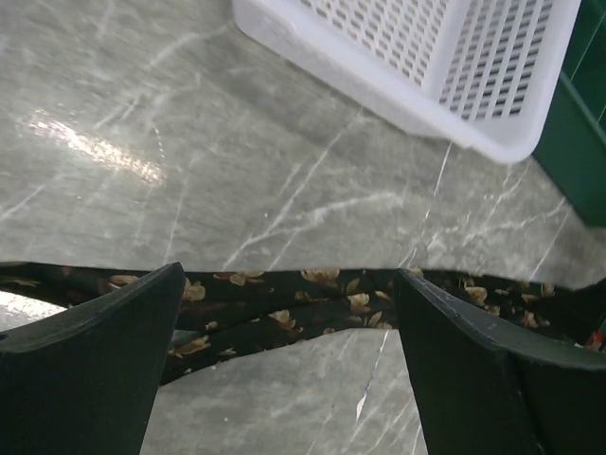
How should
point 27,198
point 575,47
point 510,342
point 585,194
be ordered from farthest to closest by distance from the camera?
point 585,194, point 575,47, point 27,198, point 510,342

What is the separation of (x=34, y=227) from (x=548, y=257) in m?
0.53

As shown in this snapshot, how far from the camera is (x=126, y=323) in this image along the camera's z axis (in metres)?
0.10

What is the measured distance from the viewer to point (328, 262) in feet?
1.07

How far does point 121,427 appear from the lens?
0.10m

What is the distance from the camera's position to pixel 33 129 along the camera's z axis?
0.767 feet

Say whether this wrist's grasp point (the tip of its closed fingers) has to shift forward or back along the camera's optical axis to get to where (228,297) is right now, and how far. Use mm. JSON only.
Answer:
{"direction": "forward", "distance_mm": 138}

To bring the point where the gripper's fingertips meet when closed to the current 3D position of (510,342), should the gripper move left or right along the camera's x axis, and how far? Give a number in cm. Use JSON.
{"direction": "right", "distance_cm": 4.9}

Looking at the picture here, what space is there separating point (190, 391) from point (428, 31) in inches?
15.00

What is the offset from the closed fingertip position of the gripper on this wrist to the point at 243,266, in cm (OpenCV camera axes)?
(-4.0, 1.2, 14.5)

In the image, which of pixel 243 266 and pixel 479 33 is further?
pixel 479 33

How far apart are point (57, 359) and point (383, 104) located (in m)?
0.29

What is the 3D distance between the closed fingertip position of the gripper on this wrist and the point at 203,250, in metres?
0.15

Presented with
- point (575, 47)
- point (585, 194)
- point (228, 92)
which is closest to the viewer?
point (228, 92)

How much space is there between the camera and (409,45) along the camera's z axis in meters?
0.34

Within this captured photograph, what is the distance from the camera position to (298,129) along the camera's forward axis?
0.31 m

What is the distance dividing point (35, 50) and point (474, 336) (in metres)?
0.29

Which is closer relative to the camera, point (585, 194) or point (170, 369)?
point (170, 369)

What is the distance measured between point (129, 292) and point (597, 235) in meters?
0.59

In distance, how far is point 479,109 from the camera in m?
0.31

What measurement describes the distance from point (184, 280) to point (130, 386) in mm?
54

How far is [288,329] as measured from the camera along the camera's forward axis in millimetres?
297

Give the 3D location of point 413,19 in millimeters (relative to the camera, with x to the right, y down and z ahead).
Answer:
(104, -197, 343)

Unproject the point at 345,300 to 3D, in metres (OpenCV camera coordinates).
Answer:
(0.037, 0.060, 0.317)

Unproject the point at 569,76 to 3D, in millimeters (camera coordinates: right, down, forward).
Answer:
(261, -150, 357)

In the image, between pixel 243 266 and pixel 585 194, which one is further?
pixel 585 194

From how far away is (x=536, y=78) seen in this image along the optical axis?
280 mm
